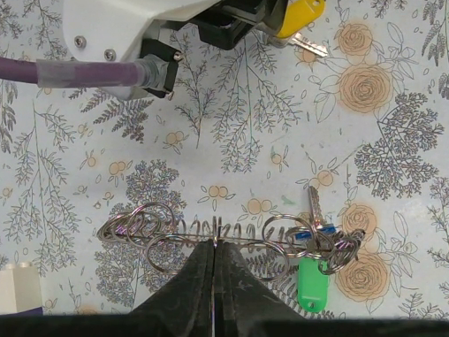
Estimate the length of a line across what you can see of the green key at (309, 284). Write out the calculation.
True size ≈ 2.2 cm
Edges: (298, 284), (328, 286)
Size in the image = √((328 - 298)² + (286 - 284)²) = 30 px
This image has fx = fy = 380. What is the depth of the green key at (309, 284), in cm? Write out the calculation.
Distance = focal length · true size / size in the image = 380 · 2.2 / 30 = 27.9 cm
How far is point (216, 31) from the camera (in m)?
0.201
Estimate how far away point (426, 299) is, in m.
0.280
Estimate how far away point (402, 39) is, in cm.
29.7
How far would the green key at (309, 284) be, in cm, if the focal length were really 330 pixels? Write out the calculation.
Distance = focal length · true size / size in the image = 330 · 2.2 / 30 = 24.2 cm
